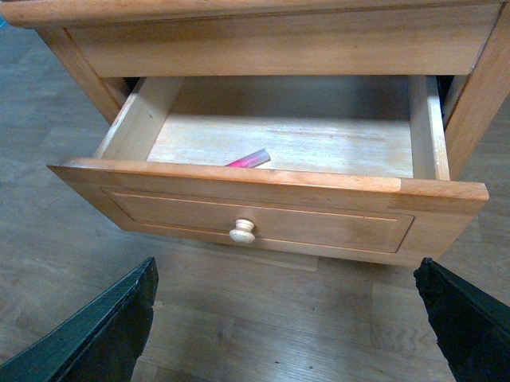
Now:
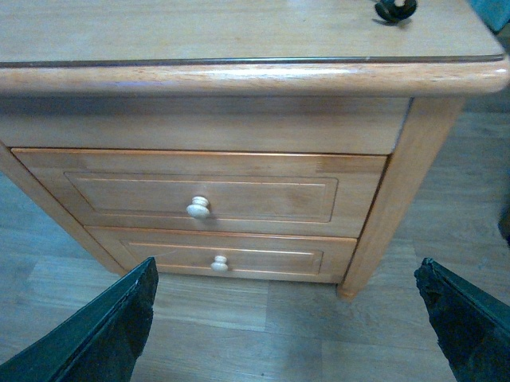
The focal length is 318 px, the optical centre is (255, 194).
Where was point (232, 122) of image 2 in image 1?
[308, 43]
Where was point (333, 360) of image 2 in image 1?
[383, 302]
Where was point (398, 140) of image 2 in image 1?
[480, 57]
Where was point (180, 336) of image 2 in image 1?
[237, 271]
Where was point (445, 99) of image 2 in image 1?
out of view
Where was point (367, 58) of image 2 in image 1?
out of view
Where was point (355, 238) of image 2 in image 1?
hidden
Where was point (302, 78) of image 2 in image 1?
out of view
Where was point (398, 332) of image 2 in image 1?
hidden
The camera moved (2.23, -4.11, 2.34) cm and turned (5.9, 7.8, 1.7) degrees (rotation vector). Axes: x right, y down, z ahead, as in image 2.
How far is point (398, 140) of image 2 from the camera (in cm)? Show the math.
In image 1: (480, 57)
Lens distortion: small
Corrected for the turn = (480, 57) rotated by (-5.9, -7.8, -1.7) degrees = (411, 98)
Disparity in y = 98 − 140 = -42 px
Pixels from centre = 98 − 194 = -96 px
Depth = (focal length × move down − pixels from centre × move ahead) ÷ disparity = (318 × (-4.11) − (-96) × 2.34) ÷ (-42) = (-1306.98 − (-224.64)) ÷ (-42) = -1082.34 ÷ (-42) = 25.8 cm
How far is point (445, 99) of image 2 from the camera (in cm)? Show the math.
In image 1: out of view, so can't triangulate
Depth ≈ 21.8 cm
